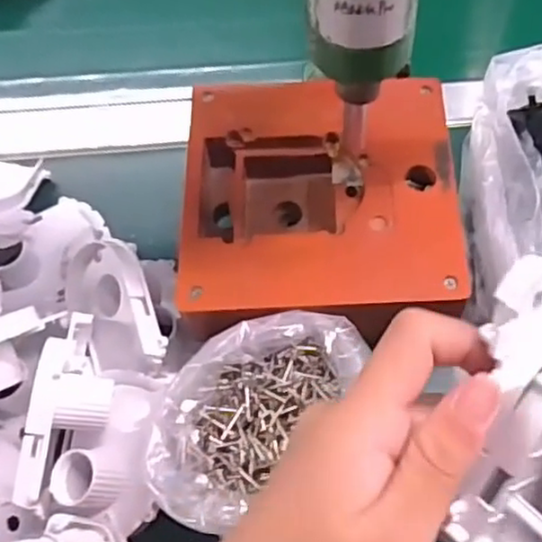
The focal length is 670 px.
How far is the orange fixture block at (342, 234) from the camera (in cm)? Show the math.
Edges: (181, 210), (460, 210)
Real size ≈ 16.0 cm
Size in pixels = 460 - 181 = 279 px
Distance = focal length * real size / size in pixels = 670 * 16.0 / 279 = 38.4 cm
